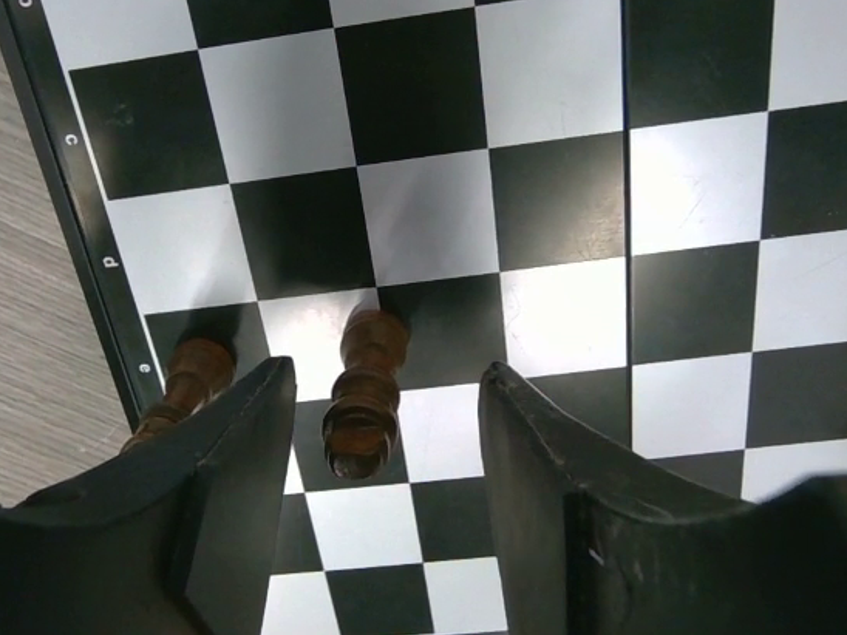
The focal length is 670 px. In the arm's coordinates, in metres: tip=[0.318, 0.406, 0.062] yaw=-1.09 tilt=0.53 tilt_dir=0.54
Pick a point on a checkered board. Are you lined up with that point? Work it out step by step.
Checkered board: pixel (469, 119)
Where the gripper would land: (381, 371)
Error right in the picture ~ 0.019 m
Error up in the picture ~ 0.052 m
Picture right, in the arm's axes = (cos(yaw), sin(yaw)) = (cos(-1.09), sin(-1.09)) = (0.462, -0.887)
Picture up, in the arm's axes = (-sin(yaw), cos(yaw)) = (0.887, 0.462)
Move = error right * picture right + error up * picture up = 0.019 * (0.462, -0.887) + 0.052 * (0.887, 0.462) = (0.055, 0.007) m
Target = tip + move = (0.318, 0.406) + (0.055, 0.007) = (0.373, 0.413) m
Distance to move = sqrt(0.055**2 + 0.007**2) = 0.055 m
Lined up (within 0.02 m)? 0.055 >= 0.02, so no
